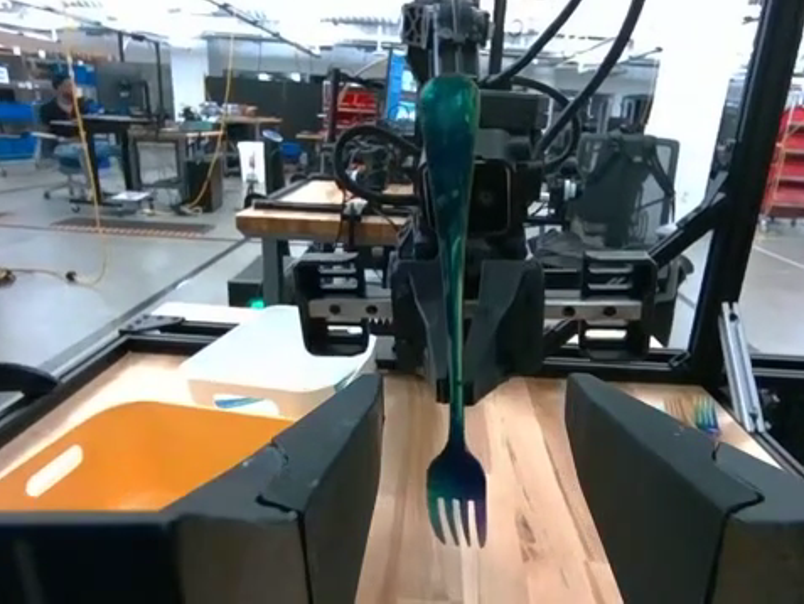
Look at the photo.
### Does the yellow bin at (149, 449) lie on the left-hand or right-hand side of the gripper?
Left

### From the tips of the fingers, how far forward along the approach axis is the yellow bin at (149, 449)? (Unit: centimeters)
26.4 cm

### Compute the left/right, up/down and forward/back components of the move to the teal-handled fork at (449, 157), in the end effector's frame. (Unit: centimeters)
Left by 0.4 cm / up by 3.9 cm / forward by 9.9 cm

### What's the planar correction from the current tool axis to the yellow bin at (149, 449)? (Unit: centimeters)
Left by 23.3 cm / down by 19.7 cm

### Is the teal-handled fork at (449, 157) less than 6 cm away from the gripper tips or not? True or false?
False

